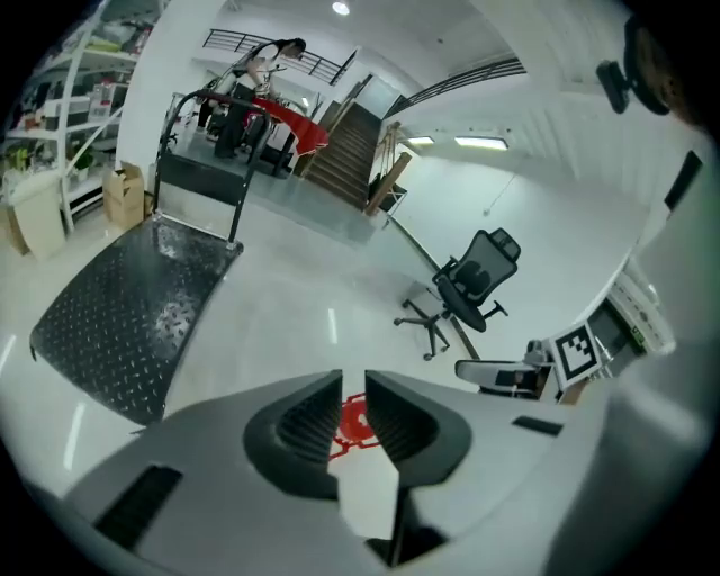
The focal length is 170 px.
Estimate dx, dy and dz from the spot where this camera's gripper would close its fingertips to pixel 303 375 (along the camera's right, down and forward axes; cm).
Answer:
(-26.2, 33.8, 59.9)

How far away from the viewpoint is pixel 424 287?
5.581 feet

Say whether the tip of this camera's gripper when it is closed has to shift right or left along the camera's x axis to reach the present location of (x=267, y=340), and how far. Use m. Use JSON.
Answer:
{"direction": "left", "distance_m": 0.438}

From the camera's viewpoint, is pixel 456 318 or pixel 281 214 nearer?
pixel 281 214

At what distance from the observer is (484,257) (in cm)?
129.7

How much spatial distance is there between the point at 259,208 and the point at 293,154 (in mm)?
1866

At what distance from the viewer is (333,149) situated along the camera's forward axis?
9.149ft

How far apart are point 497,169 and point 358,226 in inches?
105.36

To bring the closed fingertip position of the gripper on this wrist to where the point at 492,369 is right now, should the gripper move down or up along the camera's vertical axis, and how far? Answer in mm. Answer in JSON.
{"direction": "down", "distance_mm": 47}

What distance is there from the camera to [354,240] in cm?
150.9

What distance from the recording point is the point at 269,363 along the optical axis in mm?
656

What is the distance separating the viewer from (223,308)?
686 mm

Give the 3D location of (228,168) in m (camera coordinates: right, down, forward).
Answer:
(-1.263, -1.190, 1.194)

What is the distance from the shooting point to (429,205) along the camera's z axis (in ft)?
10.94

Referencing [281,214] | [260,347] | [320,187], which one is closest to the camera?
[260,347]

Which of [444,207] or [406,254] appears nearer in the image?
[406,254]

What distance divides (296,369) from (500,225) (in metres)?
2.90

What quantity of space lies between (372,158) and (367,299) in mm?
3825

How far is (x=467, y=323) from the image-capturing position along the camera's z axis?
3.501 ft

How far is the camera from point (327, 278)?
1315 mm

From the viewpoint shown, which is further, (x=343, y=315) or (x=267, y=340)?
(x=343, y=315)

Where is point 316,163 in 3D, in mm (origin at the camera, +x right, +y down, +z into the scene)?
(-726, -2194, 2492)

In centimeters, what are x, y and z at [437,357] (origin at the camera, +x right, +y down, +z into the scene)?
(70.8, 60.8, 139.3)

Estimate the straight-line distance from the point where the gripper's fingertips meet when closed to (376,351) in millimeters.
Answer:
1022

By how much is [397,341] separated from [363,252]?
30.11 inches

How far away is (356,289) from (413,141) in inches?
186.45

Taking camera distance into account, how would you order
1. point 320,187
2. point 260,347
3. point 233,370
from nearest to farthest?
point 233,370, point 260,347, point 320,187
